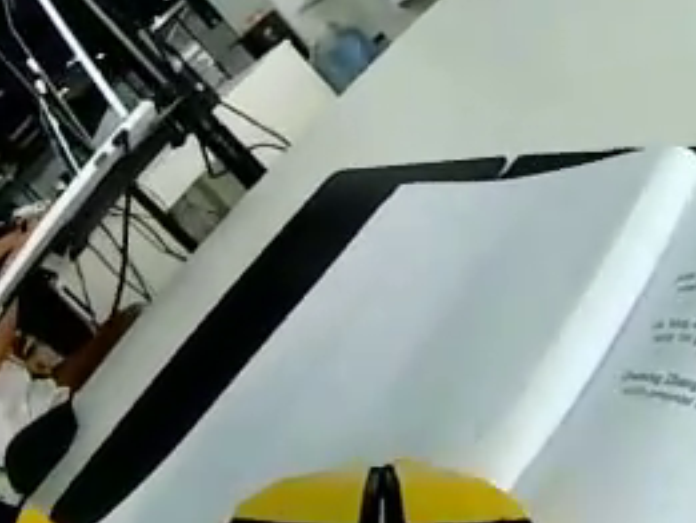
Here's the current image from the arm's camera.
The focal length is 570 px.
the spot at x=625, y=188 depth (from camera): 6 inches
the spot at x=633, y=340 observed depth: 4 inches
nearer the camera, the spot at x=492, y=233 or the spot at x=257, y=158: The spot at x=492, y=233
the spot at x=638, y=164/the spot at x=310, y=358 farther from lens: The spot at x=310, y=358
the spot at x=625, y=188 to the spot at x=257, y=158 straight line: 23 inches
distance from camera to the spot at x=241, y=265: 16 inches
